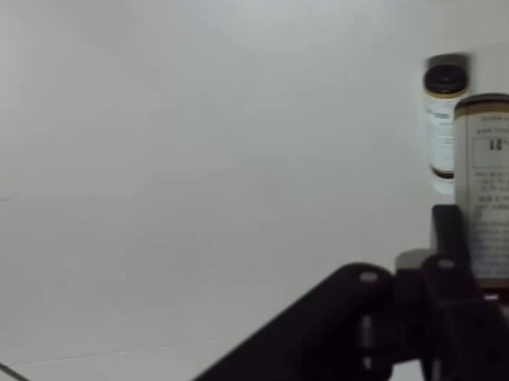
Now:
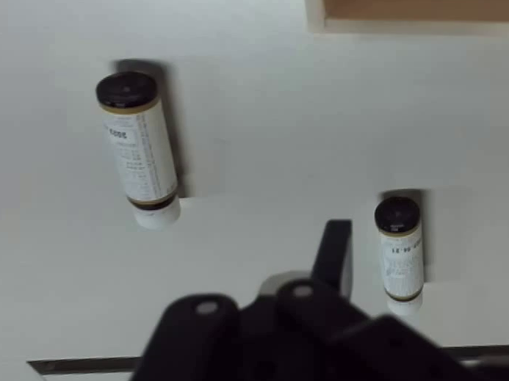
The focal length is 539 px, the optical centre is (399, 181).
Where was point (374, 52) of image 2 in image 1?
out of view
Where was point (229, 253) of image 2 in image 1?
hidden
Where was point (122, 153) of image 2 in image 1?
[443, 132]
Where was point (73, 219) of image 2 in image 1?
[369, 198]
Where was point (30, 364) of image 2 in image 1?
hidden
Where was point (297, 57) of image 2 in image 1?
out of view
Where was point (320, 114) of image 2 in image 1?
out of view
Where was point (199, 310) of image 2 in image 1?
on the gripper
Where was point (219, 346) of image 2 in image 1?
on the gripper
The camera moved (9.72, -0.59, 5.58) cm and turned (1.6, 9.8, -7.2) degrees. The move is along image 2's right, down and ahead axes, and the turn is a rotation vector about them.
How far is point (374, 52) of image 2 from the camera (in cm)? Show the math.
Same point in image 1: out of view, so can't triangulate
Depth by eye ~ 22.9 cm
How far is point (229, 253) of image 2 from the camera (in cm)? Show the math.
Same point in image 1: hidden, so can't triangulate
Depth by eye ~ 31.6 cm
